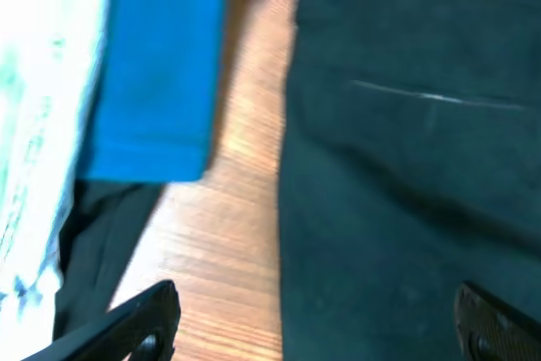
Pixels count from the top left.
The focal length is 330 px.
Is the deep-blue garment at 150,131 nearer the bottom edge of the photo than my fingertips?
No.
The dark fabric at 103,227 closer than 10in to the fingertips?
Yes.
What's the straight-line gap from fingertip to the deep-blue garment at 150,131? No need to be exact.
5in.
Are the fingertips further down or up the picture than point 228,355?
Up.
